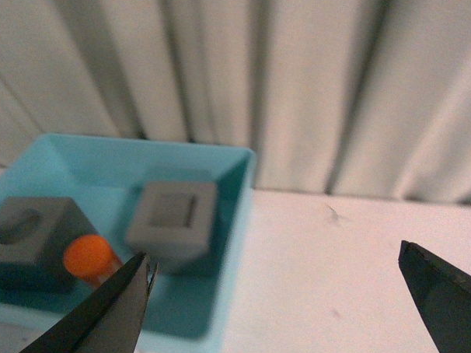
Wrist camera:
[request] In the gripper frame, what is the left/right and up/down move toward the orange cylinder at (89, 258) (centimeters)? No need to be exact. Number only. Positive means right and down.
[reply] -16, 16
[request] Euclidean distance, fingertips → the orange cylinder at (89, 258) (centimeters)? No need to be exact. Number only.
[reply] 28
